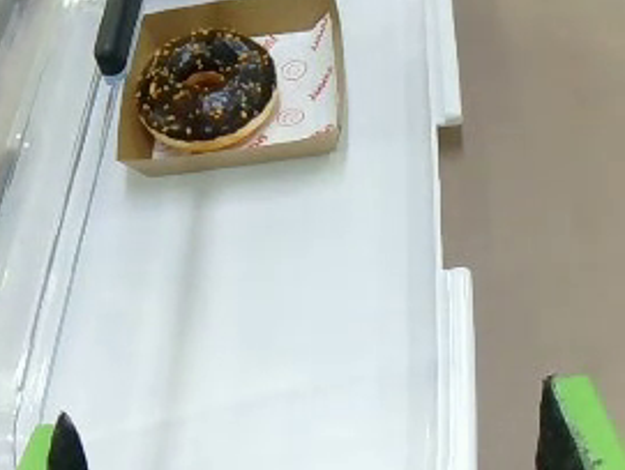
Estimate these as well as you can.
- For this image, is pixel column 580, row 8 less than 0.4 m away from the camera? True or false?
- false
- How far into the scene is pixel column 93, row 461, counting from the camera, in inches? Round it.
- 17 in
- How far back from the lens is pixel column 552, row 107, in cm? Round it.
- 51 cm
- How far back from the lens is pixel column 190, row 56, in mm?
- 540 mm
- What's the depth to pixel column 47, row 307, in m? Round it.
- 0.30 m
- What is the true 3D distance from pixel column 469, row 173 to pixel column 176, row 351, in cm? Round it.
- 20 cm
